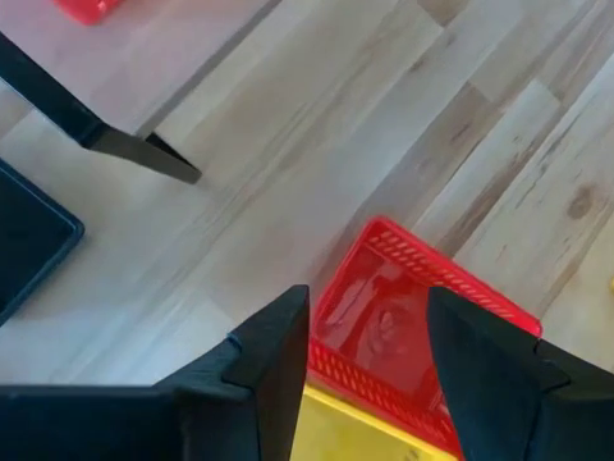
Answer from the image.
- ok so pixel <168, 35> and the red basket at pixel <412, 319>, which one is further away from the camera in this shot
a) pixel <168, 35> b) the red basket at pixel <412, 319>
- b
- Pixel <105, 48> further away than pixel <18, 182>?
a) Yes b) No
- b
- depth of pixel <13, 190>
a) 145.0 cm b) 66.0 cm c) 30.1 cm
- c
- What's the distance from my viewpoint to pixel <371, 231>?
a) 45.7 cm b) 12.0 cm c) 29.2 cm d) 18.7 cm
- c
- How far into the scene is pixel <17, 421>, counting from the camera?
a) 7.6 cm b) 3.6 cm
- b
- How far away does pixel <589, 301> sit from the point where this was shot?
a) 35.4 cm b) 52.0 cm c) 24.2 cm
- a
